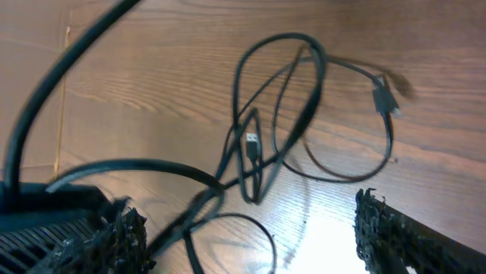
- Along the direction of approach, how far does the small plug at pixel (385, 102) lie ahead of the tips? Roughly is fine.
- 21 cm along the approach axis.
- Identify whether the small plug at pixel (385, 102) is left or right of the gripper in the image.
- Right, as far as I can tell.
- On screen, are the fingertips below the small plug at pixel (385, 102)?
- Yes.
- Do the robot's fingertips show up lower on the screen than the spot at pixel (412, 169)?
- Yes.
